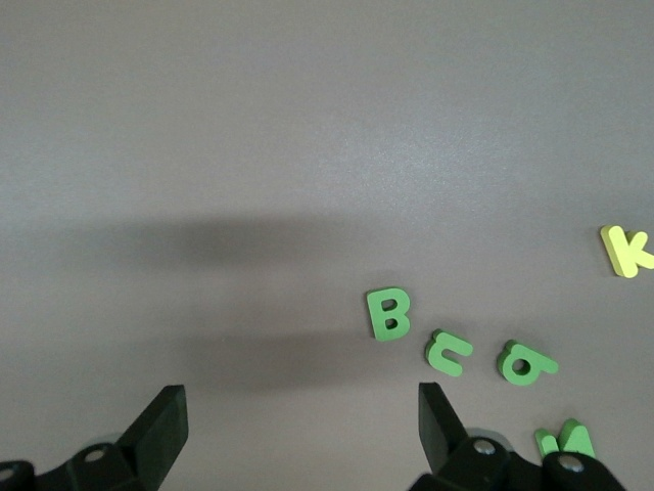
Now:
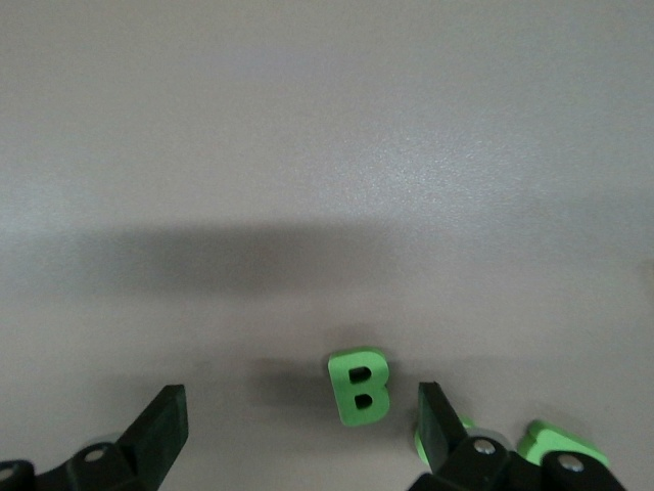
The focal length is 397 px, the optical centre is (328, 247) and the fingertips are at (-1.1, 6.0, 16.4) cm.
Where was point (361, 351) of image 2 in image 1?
[391, 288]
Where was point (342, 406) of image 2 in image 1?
[376, 326]
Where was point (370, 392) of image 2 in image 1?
[396, 317]
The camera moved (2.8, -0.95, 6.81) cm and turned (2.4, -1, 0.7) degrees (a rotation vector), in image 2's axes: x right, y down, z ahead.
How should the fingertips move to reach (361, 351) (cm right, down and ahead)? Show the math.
Same point in image 1: (391, 288)
Lens distortion: small
With the camera's turn undone = (391, 288) rotated by (-2.4, 1, -0.7) degrees = (399, 304)
Shift in y = 304 - 351 = -47 px
Pixels from centre = 304 - 247 = 57 px
Depth = (focal length * move down - pixels from centre * move ahead) / shift = (397 * (-0.95) - 57 * 6.81) / (-47) = (-377.15 - 388.17) / (-47) = -765.32 / (-47) = 16.3 cm
Right of the camera = (x - centre x) * depth / focal length = (361 - 328) * 16.3 / 397 = 1.4 cm
Down from the camera = (y - centre y) * depth / focal length = (351 - 247) * 16.3 / 397 = 4.3 cm
From the fingertips = (right, down, depth) - fingertips = (1.4, 4.3, 16.3) - (-1.1, 6.0, 16.4) = (2.5, -1.7, -0.1) cm
Is that point where the fingertips would close? maybe
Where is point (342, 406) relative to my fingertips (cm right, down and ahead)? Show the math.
Same point in image 1: (376, 326)
Lens distortion: small
With the camera's turn undone = (376, 326) rotated by (-2.4, 1, -0.7) degrees = (385, 343)
Shift in y = 343 - 406 = -63 px
Pixels from centre = 343 - 247 = 96 px
Depth = (focal length * move down - pixels from centre * move ahead) / shift = (397 * (-0.95) - 96 * 6.81) / (-63) = (-377.15 - 653.76) / (-63) = -1030.91 / (-63) = 16.4 cm
Right of the camera = (x - centre x) * depth / focal length = (342 - 328) * 16.4 / 397 = 0.6 cm
Down from the camera = (y - centre y) * depth / focal length = (406 - 247) * 16.4 / 397 = 6.6 cm
From the fingertips = (right, down, depth) - fingertips = (0.6, 6.6, 16.4) - (-1.1, 6.0, 16.4) = (1.7, 0.6, 0.0) cm
Is that point where the fingertips would close? yes
